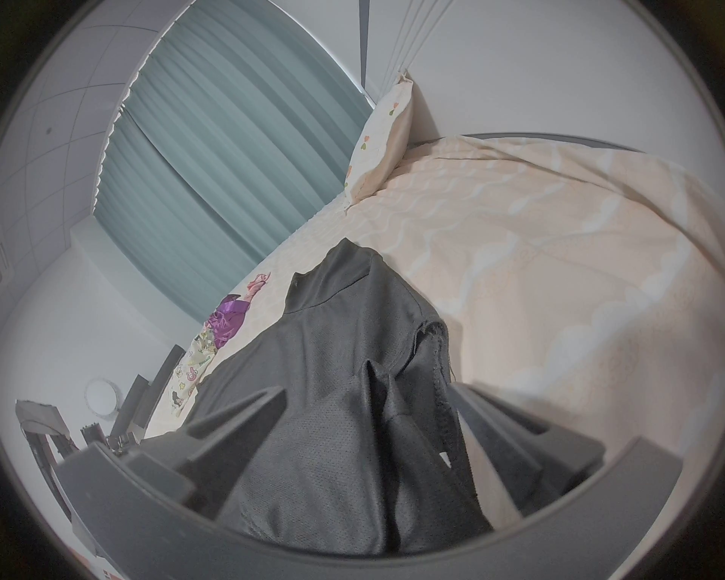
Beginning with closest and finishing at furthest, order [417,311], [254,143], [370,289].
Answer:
[417,311] < [370,289] < [254,143]

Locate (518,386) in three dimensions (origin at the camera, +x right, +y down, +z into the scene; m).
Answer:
(0.073, 0.044, 0.070)

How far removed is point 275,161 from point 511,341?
172.6cm

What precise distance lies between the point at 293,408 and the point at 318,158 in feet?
5.220

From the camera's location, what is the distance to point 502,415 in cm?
5.5

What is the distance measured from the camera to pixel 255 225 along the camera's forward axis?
61.81 inches

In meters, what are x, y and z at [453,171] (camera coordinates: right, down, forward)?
(0.170, -0.219, 0.307)

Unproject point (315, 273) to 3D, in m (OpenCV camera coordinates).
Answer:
(-0.079, -0.028, 0.333)

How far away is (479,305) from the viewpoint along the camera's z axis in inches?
4.24

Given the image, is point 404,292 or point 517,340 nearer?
point 517,340

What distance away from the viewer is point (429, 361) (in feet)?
0.361

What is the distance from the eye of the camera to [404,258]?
211 millimetres

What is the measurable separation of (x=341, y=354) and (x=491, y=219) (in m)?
0.184

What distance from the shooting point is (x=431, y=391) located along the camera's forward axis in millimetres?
98

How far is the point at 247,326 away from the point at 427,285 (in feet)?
1.519

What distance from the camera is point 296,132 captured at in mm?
1149

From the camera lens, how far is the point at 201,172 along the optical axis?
4.032 ft

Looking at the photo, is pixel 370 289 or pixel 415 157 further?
pixel 415 157

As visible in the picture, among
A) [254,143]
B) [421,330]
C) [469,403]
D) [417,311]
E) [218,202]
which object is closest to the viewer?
[469,403]

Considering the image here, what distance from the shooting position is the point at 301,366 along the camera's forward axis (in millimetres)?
189

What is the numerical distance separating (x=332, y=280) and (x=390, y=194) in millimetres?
278

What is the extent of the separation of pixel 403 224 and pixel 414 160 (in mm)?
406

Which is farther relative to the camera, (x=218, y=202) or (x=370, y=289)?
(x=218, y=202)
